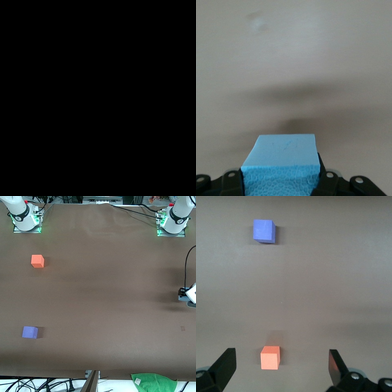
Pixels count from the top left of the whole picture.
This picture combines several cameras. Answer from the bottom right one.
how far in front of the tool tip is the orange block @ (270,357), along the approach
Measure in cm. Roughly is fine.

38

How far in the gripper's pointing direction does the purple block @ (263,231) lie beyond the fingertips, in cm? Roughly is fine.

36

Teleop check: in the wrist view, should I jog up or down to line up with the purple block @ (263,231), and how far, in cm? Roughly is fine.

up: 22

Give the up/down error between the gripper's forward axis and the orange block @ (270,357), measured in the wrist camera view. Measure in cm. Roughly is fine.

down: 21

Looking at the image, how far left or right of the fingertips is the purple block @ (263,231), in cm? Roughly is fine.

left: 8

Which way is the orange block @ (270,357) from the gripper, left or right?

left

